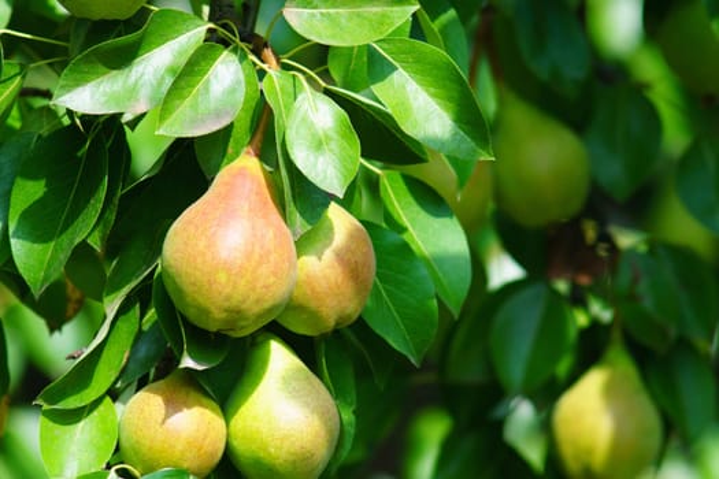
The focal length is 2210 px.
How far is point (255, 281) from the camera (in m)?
1.041
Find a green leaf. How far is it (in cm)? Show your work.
Position in the image: (148, 223)
Opposite edges: (106, 314), (189, 148)
Size in pixels = √((189 - 106)² + (314 - 148)²) = 186 px
Physical size ≈ 9.7 cm
Depth = focal length · physical size / size in pixels = 2210 · 9.7 / 186 = 115.3 cm
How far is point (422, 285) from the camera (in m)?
1.201
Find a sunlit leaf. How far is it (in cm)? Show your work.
Position in the image: (132, 66)
Opposite edges: (59, 104), (207, 23)
Size in pixels = √((207 - 59)² + (104 - 23)²) = 169 px
Physical size ≈ 8.4 cm
Depth = focal length · physical size / size in pixels = 2210 · 8.4 / 169 = 109.8 cm
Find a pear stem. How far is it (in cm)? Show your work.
Position in the image: (259, 132)
Opposite edges: (252, 155), (269, 104)
Size in pixels = √((269 - 252)² + (155 - 104)²) = 54 px
Physical size ≈ 2.7 cm
Depth = focal length · physical size / size in pixels = 2210 · 2.7 / 54 = 110.5 cm
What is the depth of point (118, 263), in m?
1.140
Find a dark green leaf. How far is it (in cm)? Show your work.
Position in the image: (55, 203)
Opposite edges: (30, 289), (78, 133)
Size in pixels = √((78 - 30)² + (289 - 133)²) = 163 px
Physical size ≈ 8.4 cm
Depth = focal length · physical size / size in pixels = 2210 · 8.4 / 163 = 113.9 cm
